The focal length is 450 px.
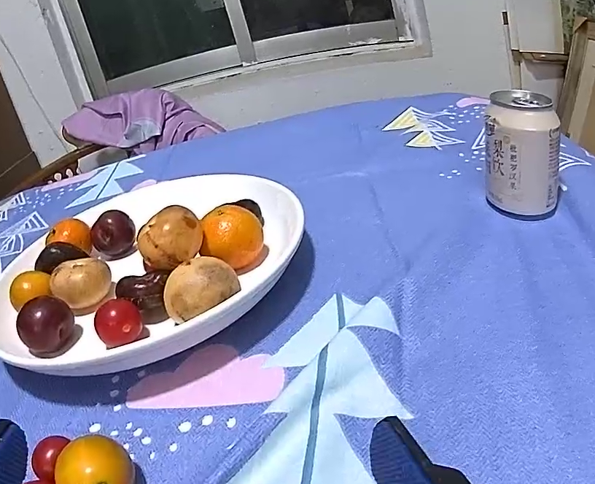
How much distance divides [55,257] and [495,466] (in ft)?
1.071

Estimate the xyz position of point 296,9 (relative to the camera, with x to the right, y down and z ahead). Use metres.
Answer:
(0.032, -0.777, 1.370)

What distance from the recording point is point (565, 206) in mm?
331

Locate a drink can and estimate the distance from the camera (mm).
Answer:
[522,155], 309 mm

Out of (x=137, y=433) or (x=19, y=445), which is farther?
(x=137, y=433)

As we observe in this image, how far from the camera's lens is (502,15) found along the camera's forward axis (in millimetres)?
1238

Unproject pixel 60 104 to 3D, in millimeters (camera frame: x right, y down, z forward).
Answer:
(-779, -497, 1337)

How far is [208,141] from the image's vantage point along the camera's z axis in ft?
2.017

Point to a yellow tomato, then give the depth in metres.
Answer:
(93, 474), 0.153 metres

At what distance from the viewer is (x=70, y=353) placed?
260mm

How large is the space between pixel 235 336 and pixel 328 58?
4.182ft

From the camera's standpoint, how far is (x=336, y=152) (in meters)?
0.507

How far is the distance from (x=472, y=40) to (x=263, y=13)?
687 millimetres

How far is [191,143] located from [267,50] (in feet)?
3.113

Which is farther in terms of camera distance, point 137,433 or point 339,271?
point 339,271

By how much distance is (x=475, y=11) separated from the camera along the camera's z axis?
1243 mm

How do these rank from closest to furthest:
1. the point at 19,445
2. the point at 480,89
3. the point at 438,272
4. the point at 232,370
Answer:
the point at 19,445, the point at 232,370, the point at 438,272, the point at 480,89

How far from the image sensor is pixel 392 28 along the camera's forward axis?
139.3 cm

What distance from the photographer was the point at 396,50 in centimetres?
133.9
